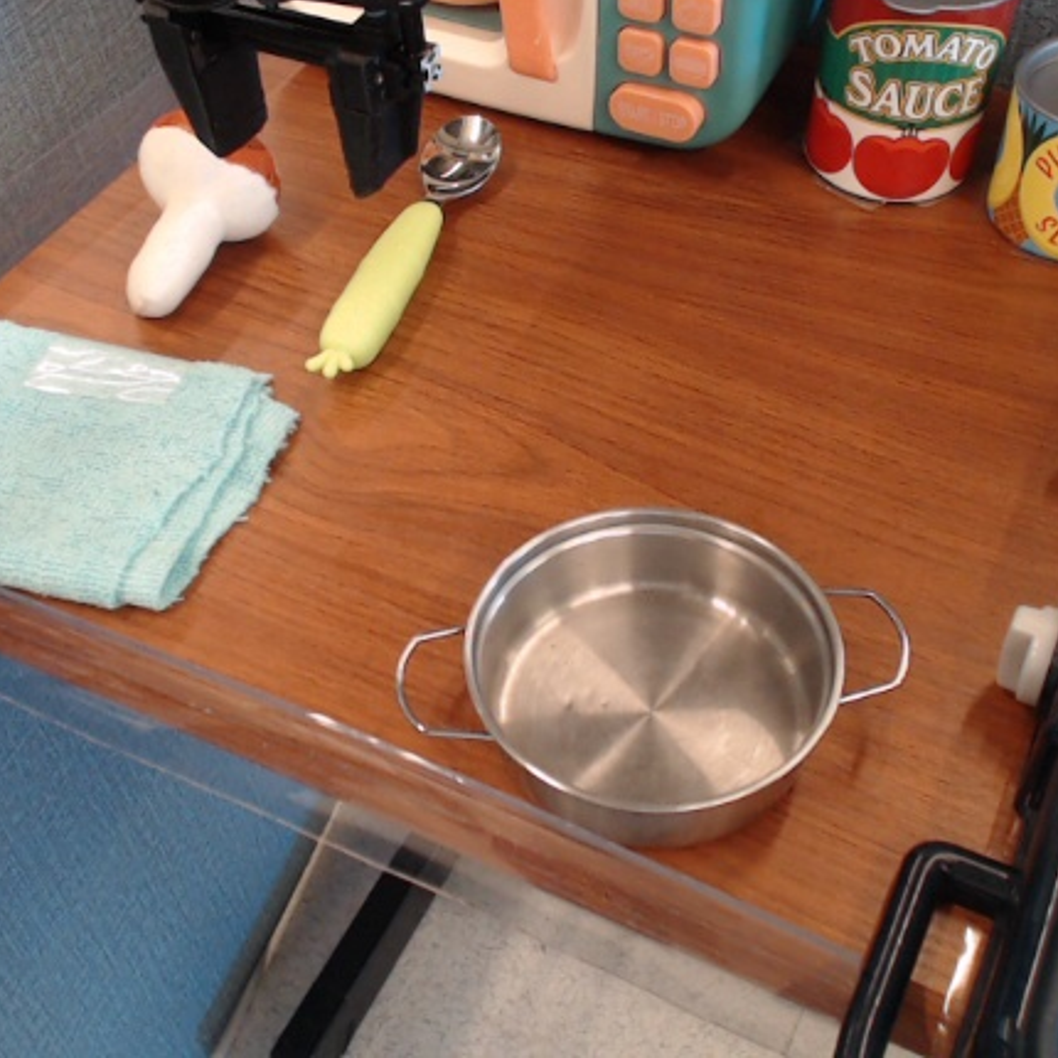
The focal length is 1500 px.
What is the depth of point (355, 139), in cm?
43.3
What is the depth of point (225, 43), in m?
0.445
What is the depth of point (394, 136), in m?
0.450
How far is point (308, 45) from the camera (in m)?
0.429
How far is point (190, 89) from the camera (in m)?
0.453
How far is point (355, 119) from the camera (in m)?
0.427
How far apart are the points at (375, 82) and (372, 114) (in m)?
0.010
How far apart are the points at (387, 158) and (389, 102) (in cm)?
1.9
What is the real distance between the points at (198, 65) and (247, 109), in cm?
3.0
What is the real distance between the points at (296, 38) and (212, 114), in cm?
4.7
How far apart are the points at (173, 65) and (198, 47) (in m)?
0.010
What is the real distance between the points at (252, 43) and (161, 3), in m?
0.028
